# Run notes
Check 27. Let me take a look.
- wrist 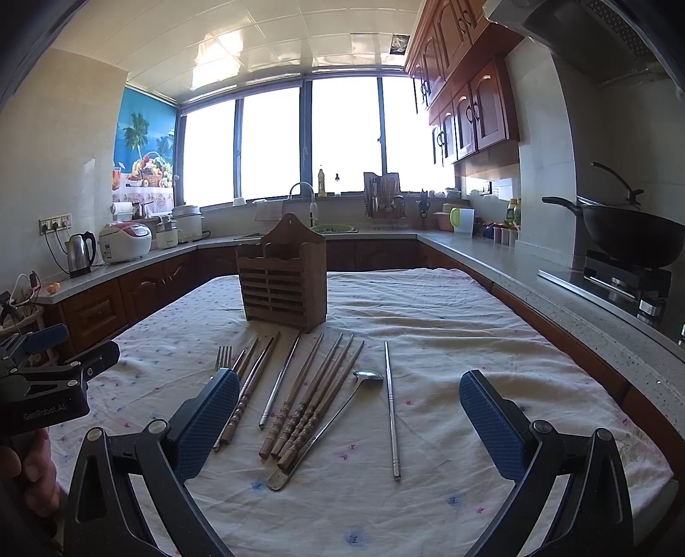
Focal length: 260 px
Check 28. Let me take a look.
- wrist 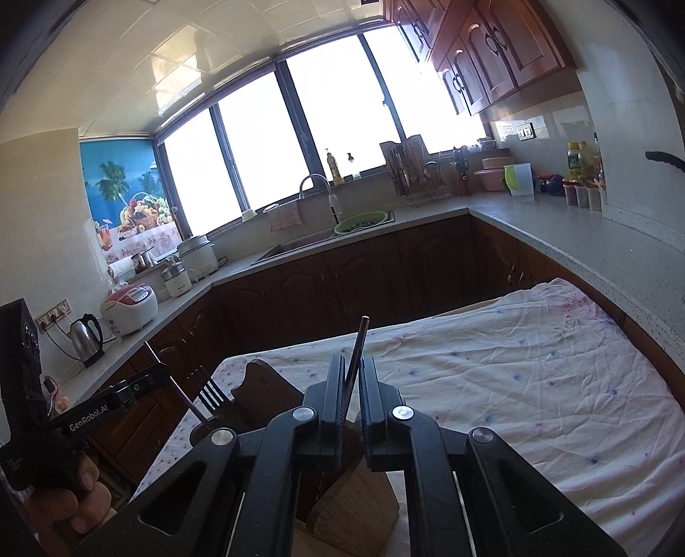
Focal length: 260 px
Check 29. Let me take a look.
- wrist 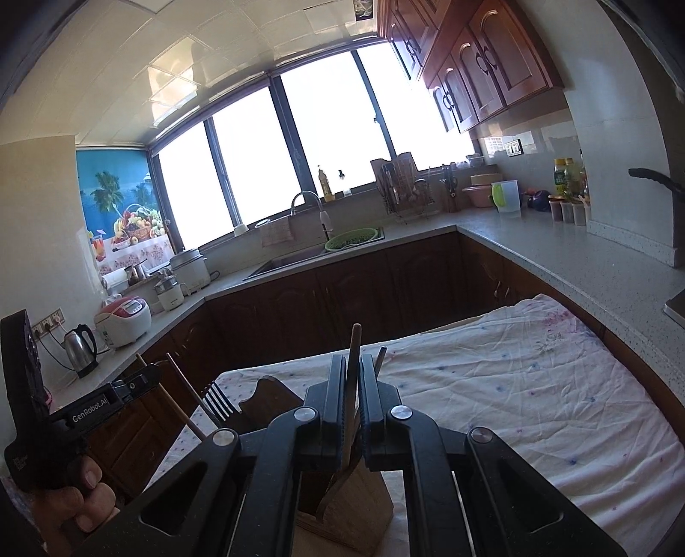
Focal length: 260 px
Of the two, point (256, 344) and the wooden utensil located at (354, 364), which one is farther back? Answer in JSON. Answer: {"value": "point (256, 344)"}
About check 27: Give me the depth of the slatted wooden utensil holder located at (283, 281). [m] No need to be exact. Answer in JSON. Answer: {"value_m": 0.4}
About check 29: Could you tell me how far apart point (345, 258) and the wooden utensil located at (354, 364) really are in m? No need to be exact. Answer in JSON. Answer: {"value_m": 1.2}
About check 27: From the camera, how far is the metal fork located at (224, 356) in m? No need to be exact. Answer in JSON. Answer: {"value_m": 0.3}
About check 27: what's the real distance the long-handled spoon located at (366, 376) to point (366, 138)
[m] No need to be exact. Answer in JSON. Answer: {"value_m": 2.2}
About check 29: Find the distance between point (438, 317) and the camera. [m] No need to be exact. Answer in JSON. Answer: {"value_m": 1.3}
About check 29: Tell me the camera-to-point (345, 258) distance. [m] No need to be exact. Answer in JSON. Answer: {"value_m": 1.2}
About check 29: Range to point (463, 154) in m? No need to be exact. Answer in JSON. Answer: {"value_m": 1.6}
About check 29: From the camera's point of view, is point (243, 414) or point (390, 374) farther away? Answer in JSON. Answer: {"value": "point (390, 374)"}
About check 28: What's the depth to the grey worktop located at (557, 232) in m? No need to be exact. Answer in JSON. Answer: {"value_m": 0.5}
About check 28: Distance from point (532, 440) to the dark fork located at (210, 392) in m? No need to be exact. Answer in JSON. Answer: {"value_m": 0.3}
